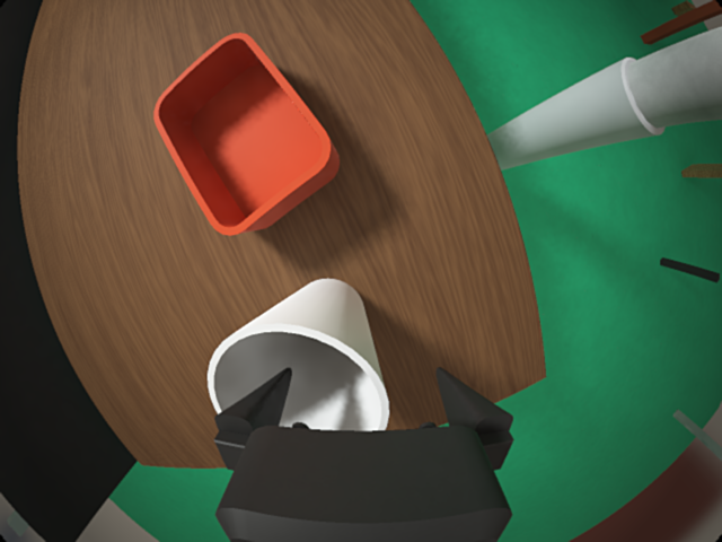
From the lens, the cup at <314, 363> is about 18.6 cm away.
From the lens, the surface at <318, 18> is about 15.9 cm away.
From the lens, the tray at <243, 138> is about 18.1 cm away.
From the lens, the surface at <578, 252> is about 87.3 cm away.
